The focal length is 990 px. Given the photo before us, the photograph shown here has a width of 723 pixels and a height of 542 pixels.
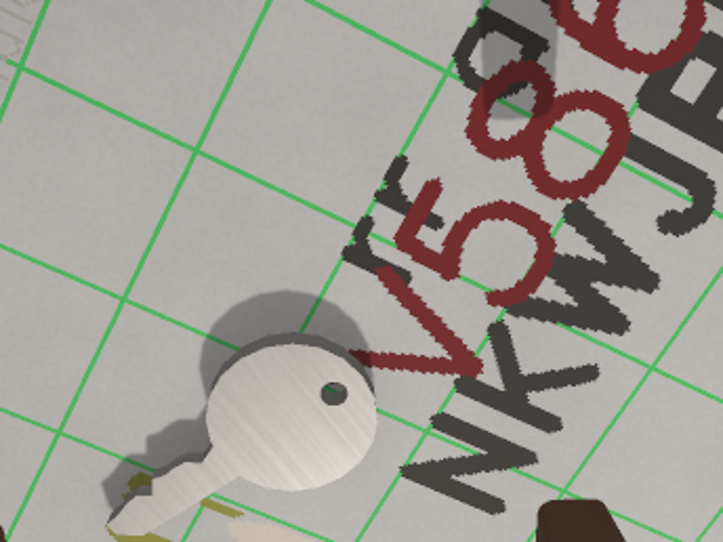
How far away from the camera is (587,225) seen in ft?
0.452

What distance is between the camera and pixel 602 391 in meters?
0.149

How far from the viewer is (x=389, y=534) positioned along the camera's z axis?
15.8cm

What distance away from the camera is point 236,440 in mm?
145

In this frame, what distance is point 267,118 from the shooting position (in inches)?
5.09

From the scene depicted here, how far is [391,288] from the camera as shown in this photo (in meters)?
0.140

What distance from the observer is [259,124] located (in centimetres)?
13.0

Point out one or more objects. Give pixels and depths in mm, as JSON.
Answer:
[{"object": "key", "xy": [265, 429], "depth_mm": 145}]
